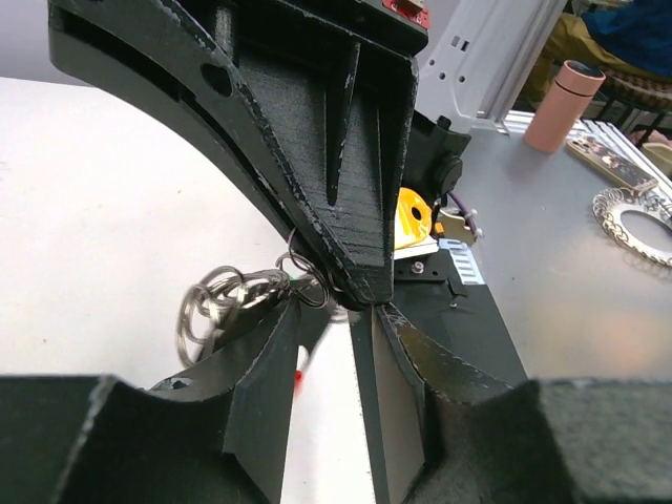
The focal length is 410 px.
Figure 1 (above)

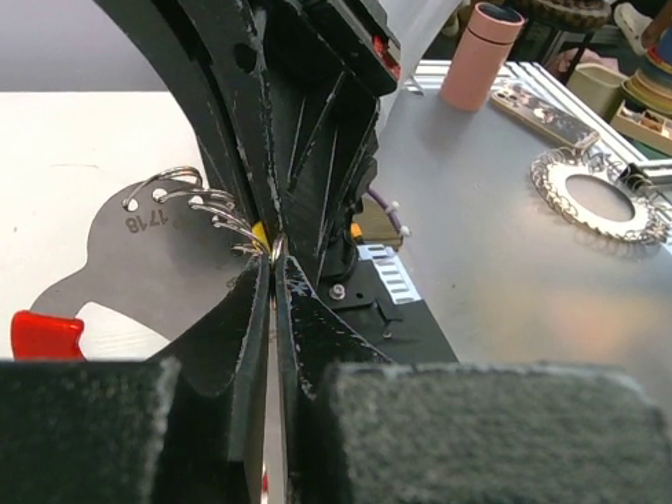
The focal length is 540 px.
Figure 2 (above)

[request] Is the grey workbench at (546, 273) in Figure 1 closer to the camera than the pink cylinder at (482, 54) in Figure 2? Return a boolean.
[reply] true
